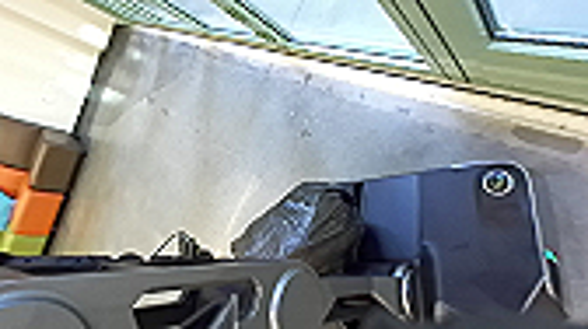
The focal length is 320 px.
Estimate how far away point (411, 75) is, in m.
1.13
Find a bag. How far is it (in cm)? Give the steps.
Location: (302, 225)
Opposite edges: (250, 227), (362, 227)
Apparent size = 362 - 250 = 112 px
True size: about 26.9 cm
Depth = focal length * true size / apparent size = 320 * 26.9 / 112 = 76.9 cm
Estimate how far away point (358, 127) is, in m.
1.26
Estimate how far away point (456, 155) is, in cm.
99.6
